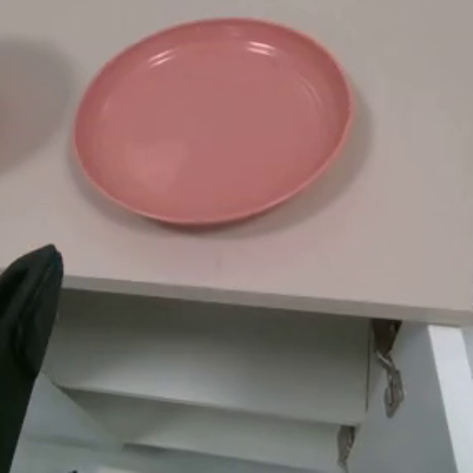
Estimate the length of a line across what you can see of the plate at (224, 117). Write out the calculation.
Actual size ~ 16.9 cm
Opposite edges: (81, 165), (344, 77)
Size in pixels = sqrt((344 - 81)**2 + (165 - 77)**2) = 277 px
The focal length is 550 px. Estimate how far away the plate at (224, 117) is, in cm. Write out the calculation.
Distance = focal length * actual size / size in pixels = 550 * 16.9 / 277 = 33.6 cm
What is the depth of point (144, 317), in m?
0.690
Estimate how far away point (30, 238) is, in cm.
32.6
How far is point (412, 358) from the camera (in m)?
0.327
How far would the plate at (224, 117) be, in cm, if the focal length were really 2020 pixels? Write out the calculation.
Distance = focal length * actual size / size in pixels = 2020 * 16.9 / 277 = 123.2 cm
